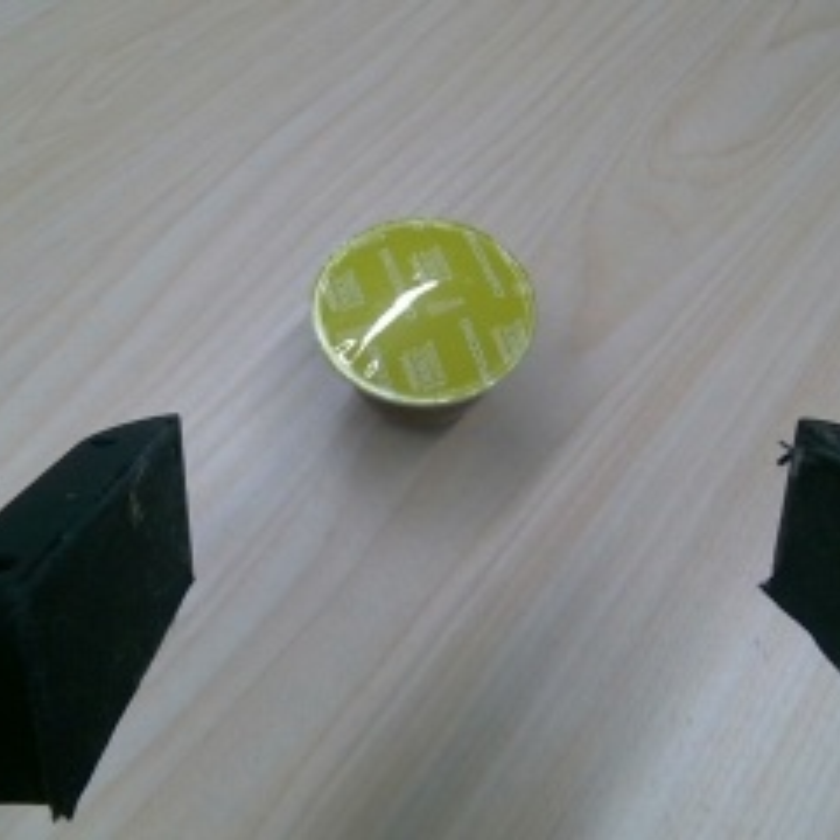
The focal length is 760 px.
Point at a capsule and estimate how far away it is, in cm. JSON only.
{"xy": [425, 313], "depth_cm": 17.8}
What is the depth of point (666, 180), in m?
0.249
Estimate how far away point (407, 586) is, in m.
0.184
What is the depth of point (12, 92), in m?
0.266
